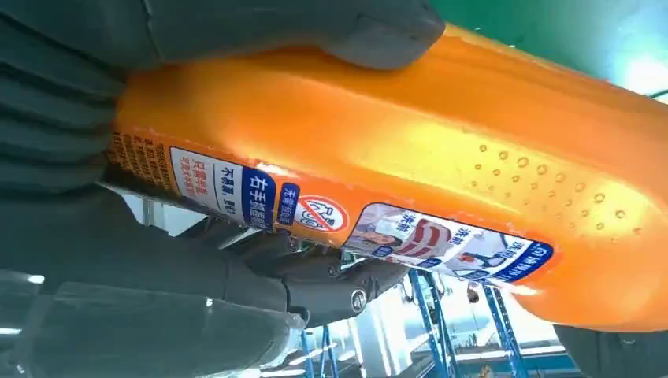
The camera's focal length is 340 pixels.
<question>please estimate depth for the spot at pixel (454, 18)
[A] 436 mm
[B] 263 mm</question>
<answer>B</answer>
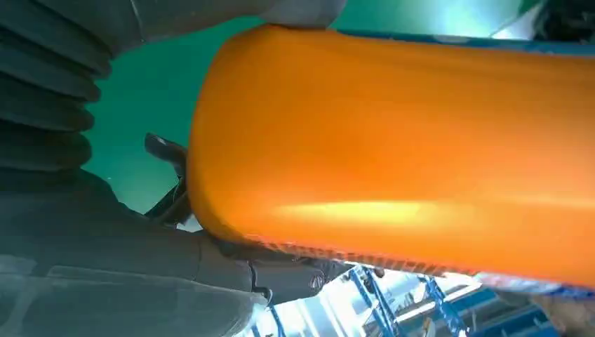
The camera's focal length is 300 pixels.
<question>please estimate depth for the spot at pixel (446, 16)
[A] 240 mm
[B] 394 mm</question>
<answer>B</answer>
